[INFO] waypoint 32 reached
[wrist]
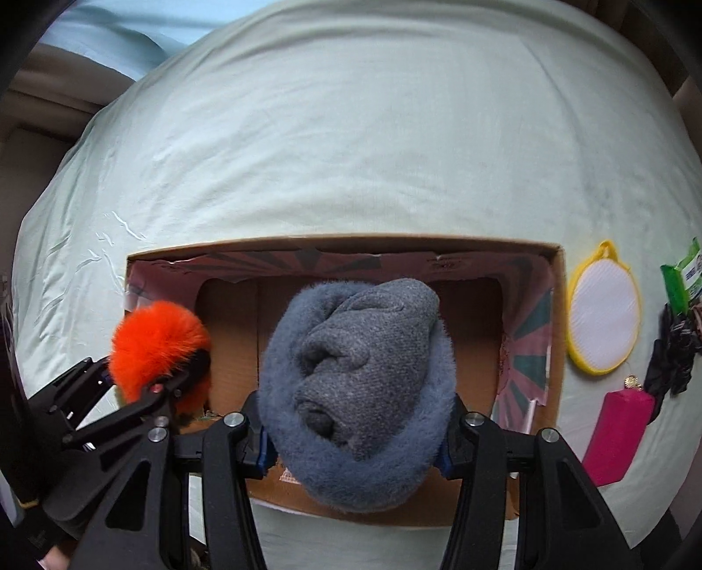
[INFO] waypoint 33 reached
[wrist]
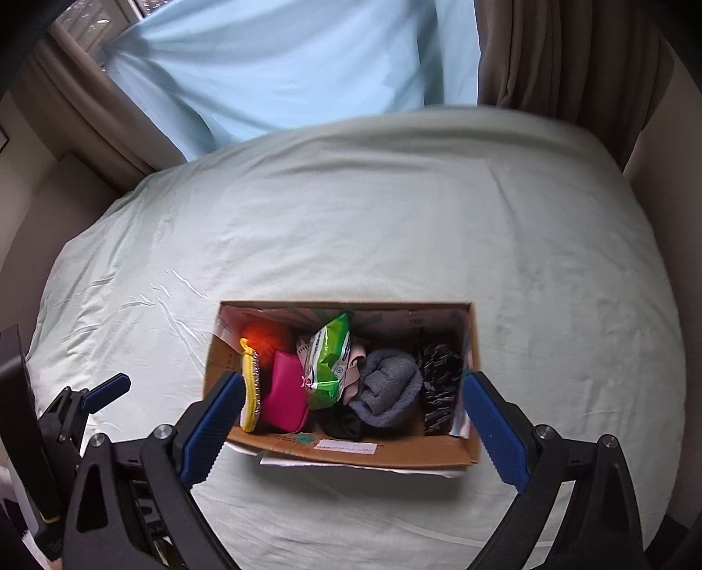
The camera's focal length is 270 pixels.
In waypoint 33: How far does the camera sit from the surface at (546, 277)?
Roughly 32.9 centimeters.
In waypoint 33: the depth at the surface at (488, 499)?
Its depth is about 23.3 centimeters.
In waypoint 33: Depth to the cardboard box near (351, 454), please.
Estimated at 23.5 centimeters.
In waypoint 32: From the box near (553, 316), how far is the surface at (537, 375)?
Roughly 3.5 centimeters in a straight line.
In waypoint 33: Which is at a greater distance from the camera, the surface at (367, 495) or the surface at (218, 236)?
The surface at (218, 236), it's more distant.
